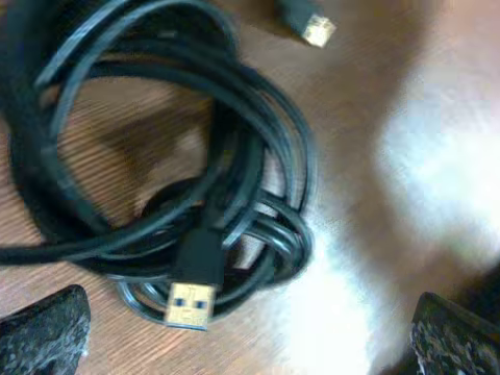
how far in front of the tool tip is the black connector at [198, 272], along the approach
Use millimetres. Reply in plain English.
Measured along the approach axis, the fingertips are short of the black connector at [198, 272] by 9 millimetres.
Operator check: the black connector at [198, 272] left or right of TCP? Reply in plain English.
Relative to the gripper, the black connector at [198, 272] is on the left.
